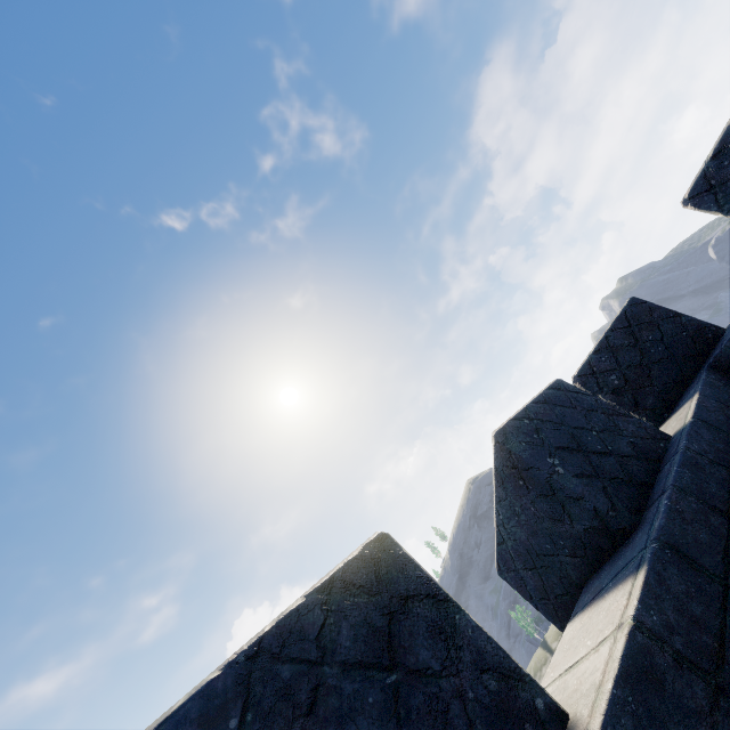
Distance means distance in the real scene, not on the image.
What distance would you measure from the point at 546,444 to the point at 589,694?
5.10 ft

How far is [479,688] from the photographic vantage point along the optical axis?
1381 millimetres

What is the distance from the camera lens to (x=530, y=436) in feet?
8.89

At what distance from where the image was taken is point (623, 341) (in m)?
4.38

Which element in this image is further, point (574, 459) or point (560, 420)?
point (560, 420)

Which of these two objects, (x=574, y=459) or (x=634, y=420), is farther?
(x=634, y=420)

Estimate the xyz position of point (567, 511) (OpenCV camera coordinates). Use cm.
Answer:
(136, 98, 244)

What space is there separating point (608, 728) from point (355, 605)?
0.90 m

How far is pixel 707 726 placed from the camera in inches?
46.1

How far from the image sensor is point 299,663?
1.35m

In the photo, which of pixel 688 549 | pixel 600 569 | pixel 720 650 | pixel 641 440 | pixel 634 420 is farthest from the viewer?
pixel 634 420

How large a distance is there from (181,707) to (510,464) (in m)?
2.24

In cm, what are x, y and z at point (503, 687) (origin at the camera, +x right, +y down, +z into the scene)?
(53, 123, 140)

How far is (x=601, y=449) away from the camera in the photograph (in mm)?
2715

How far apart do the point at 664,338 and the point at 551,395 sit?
84.1 inches

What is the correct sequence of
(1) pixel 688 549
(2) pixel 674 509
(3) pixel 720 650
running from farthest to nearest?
(2) pixel 674 509, (1) pixel 688 549, (3) pixel 720 650

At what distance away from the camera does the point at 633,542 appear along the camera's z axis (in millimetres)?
2062

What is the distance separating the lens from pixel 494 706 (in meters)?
1.34

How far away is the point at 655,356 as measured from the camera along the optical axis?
4.19 metres

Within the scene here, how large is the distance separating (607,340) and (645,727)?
416 centimetres

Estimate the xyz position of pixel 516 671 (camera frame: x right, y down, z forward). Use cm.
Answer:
(60, 121, 145)

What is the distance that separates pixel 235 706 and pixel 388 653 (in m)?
0.56

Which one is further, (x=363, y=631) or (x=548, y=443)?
(x=548, y=443)
